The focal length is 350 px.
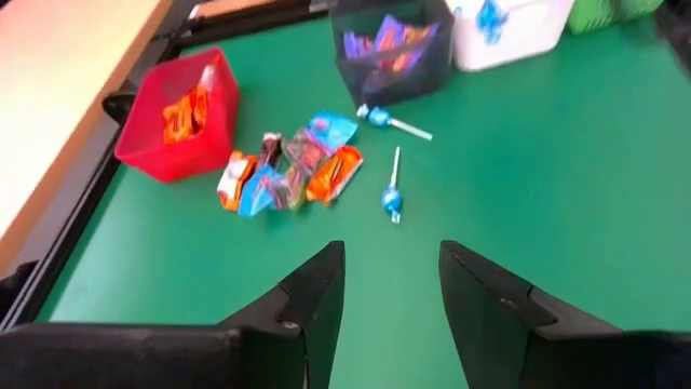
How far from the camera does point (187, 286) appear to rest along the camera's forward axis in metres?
0.370

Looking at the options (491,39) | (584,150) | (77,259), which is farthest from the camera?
(77,259)

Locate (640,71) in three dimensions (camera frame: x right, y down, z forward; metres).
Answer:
(0.311, -0.134, 0.368)

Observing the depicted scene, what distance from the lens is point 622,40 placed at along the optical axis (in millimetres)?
398

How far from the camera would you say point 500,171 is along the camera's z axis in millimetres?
349

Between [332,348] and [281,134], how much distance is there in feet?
1.278

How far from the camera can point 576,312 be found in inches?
2.44

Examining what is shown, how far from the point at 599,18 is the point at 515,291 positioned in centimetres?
47.4

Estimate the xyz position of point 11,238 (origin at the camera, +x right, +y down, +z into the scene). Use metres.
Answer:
(-0.466, 0.055, 0.478)

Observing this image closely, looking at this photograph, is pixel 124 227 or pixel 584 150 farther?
pixel 124 227

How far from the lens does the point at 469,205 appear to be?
337 millimetres

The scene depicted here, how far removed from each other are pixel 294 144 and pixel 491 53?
0.848 ft

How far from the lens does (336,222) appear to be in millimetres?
366

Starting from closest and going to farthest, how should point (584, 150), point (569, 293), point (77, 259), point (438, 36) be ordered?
point (569, 293) → point (584, 150) → point (438, 36) → point (77, 259)

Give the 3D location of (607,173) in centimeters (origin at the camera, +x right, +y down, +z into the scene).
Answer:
(23.8, -2.3, 31.8)

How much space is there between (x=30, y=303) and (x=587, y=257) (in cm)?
58.6

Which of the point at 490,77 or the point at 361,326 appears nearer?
the point at 361,326

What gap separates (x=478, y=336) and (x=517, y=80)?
1.341ft

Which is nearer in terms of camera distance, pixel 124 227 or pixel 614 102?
pixel 614 102

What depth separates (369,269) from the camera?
12.94 inches

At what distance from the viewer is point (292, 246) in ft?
1.196

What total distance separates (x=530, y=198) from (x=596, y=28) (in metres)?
0.256

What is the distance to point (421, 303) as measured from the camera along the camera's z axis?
30.0 cm
